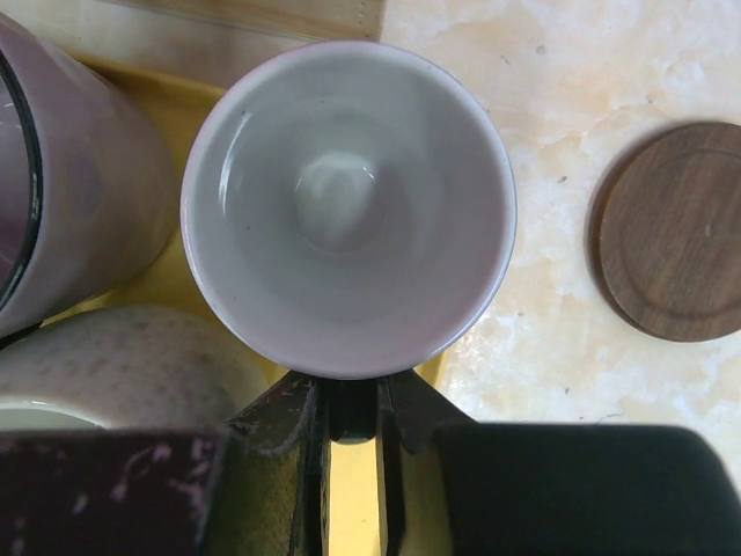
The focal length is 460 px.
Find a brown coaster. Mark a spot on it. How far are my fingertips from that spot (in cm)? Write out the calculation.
Where the fingertips would meet: pixel (359, 343), depth ≈ 14.9 cm
Brown coaster: pixel (667, 207), depth ≈ 18.1 cm
Ahead = object depth - fingertip depth = 18.1 - 14.9 = 3.2 cm
Right of the fingertips ≈ 12.4 cm
Down from the fingertips ≈ -5.0 cm
Total distance = sqrt(ahead^2 + right^2 + down^2) = sqrt(3.2^2 + 12.4^2 + (-5.0)^2) = 13.7 cm
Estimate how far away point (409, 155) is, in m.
0.123
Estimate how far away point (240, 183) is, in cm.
11.5
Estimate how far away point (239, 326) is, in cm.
10.2
